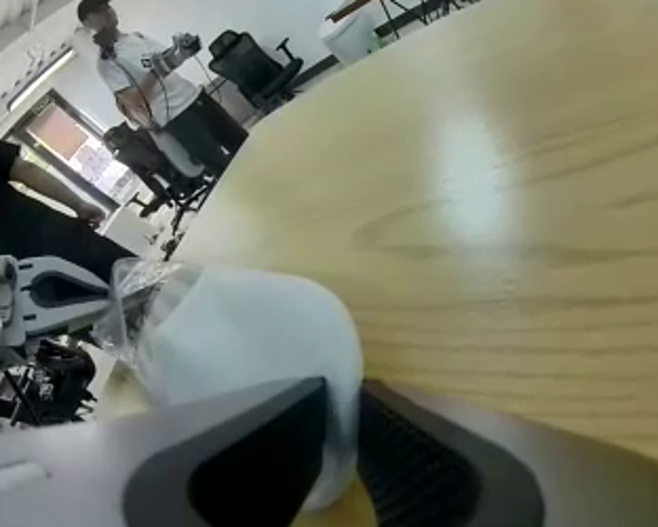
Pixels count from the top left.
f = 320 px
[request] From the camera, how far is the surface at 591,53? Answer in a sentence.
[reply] The camera is separated from the surface at 591,53 by 15.1 cm.
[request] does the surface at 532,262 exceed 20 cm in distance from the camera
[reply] no
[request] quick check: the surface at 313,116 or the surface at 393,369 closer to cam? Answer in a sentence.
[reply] Comparing how far the surface at 313,116 and the surface at 393,369 are from the camera, the nearer is the surface at 393,369.
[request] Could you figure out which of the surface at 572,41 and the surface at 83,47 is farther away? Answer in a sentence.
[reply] Comparing the surface at 572,41 with the surface at 83,47, the object at greater depth is the surface at 83,47.
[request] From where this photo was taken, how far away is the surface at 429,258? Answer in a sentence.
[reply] In this image, the depth of the surface at 429,258 is roughly 16.6 cm.
